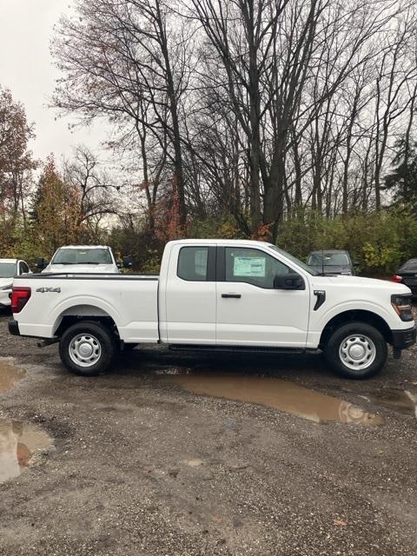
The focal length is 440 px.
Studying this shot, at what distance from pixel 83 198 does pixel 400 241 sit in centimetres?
1609

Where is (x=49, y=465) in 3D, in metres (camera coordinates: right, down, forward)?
(-1.40, 1.64, 3.83)

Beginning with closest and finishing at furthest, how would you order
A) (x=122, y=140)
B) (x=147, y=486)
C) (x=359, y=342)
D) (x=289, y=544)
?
1. (x=289, y=544)
2. (x=147, y=486)
3. (x=359, y=342)
4. (x=122, y=140)

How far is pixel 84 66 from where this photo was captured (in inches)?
712

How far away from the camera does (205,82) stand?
55.3 feet

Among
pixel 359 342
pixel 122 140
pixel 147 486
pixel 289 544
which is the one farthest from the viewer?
pixel 122 140

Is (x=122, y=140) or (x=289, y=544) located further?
(x=122, y=140)

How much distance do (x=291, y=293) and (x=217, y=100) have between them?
1139 centimetres

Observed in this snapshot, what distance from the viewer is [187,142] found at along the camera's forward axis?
17.7 m

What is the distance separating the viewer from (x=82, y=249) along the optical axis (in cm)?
1302

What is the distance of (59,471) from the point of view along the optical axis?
3721mm

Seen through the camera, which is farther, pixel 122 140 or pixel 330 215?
pixel 330 215

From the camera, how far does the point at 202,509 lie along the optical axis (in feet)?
10.3

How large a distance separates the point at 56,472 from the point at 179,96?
19.7 metres

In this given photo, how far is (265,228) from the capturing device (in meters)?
16.1

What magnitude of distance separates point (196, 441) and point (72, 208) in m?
16.6

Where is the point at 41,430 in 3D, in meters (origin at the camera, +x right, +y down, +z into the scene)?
(-1.75, 1.60, 4.59)

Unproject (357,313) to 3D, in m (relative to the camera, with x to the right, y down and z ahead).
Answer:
(2.10, 0.50, 6.16)

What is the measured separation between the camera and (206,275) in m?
6.21

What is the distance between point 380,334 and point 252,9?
12.6m

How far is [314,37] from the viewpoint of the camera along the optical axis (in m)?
14.3

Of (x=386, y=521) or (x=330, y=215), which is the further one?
(x=330, y=215)

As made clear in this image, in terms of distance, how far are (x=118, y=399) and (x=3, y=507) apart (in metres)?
2.36
